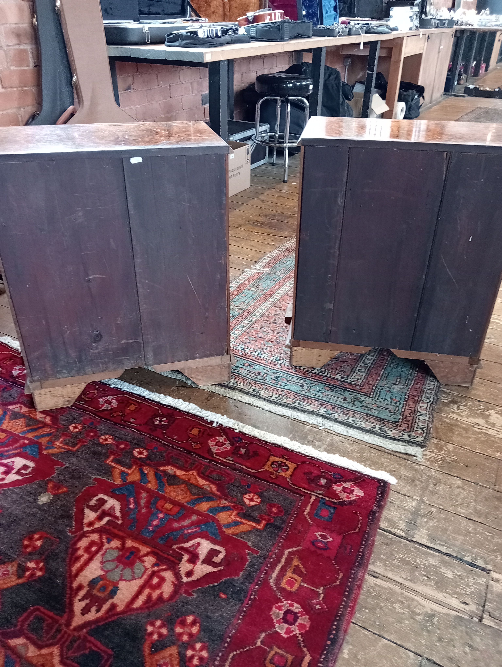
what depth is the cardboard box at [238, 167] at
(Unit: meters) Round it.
About 4.5 metres.
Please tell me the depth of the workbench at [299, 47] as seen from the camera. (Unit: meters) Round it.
About 4.2 metres.
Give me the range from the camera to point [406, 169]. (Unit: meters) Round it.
About 2.5 metres.
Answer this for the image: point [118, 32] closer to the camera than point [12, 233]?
No.
